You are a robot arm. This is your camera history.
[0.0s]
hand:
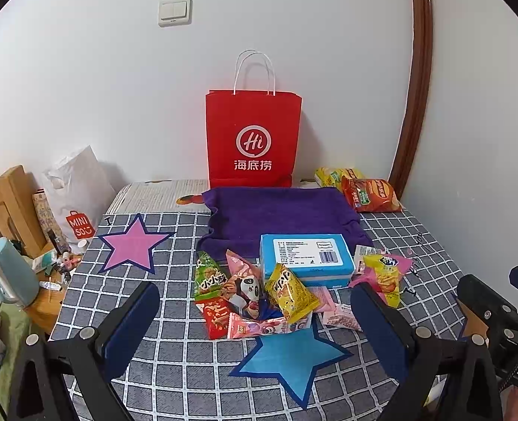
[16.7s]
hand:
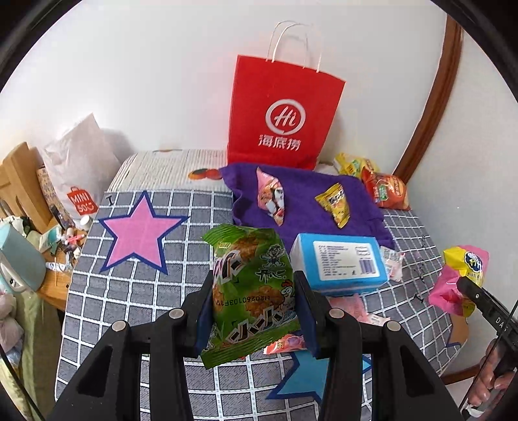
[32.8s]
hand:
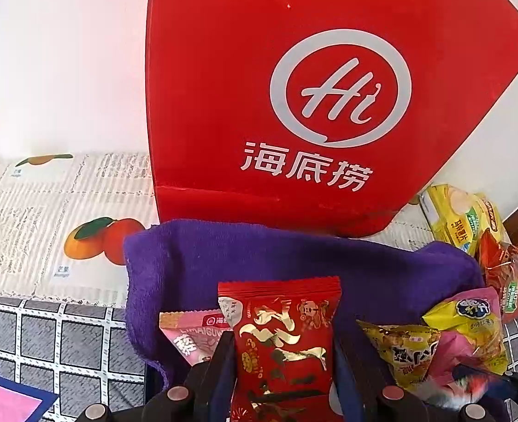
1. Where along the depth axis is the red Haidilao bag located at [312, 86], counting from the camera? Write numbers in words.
fifteen centimetres
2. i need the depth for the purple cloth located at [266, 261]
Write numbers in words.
twenty-two centimetres
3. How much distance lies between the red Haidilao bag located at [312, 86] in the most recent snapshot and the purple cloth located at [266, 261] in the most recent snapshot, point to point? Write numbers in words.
fourteen centimetres
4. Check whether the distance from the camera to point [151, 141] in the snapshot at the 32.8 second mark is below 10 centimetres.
no
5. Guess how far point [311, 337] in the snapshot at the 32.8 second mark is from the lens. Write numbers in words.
ten centimetres
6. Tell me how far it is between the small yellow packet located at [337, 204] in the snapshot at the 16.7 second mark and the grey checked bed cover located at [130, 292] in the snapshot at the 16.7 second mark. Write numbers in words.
forty-one centimetres
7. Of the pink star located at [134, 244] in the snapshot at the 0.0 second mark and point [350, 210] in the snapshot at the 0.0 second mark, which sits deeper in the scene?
point [350, 210] in the snapshot at the 0.0 second mark
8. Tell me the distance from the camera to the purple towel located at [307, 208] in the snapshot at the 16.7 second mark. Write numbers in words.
forty-two centimetres
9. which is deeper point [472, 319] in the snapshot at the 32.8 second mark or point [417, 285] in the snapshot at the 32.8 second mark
point [417, 285] in the snapshot at the 32.8 second mark
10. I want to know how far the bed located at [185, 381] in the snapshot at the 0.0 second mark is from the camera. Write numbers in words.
twenty-three centimetres
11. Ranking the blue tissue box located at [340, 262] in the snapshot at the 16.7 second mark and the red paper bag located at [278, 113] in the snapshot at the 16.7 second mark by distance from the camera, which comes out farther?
the red paper bag
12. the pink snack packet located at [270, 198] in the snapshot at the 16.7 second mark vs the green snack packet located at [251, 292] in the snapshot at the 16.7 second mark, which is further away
the pink snack packet
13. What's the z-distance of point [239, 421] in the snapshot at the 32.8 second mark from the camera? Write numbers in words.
nine centimetres
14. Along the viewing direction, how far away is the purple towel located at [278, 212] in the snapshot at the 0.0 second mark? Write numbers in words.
fifty-six centimetres
